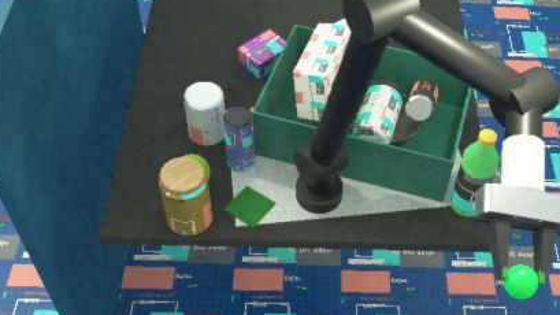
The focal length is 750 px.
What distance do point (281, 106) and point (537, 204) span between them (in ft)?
2.366

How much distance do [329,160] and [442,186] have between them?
0.240 metres

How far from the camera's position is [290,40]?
1520 millimetres

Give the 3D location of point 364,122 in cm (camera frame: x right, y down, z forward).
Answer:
(15.8, -6.5, 137.6)

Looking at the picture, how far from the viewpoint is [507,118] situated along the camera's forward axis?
1004mm

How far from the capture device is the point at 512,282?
90.7 cm

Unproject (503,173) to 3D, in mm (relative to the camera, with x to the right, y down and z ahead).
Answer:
(299, 21, 974)

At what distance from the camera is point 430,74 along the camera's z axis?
1512 millimetres

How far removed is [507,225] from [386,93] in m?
0.536

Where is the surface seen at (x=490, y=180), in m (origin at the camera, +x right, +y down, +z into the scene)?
(0.376, 0.040, 1.301)

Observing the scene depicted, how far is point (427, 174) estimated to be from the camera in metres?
1.352

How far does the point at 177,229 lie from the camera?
1.347 meters

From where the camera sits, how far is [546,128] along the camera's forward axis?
7.659 ft

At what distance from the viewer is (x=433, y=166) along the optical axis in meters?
1.331

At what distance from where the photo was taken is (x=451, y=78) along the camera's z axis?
4.925 feet
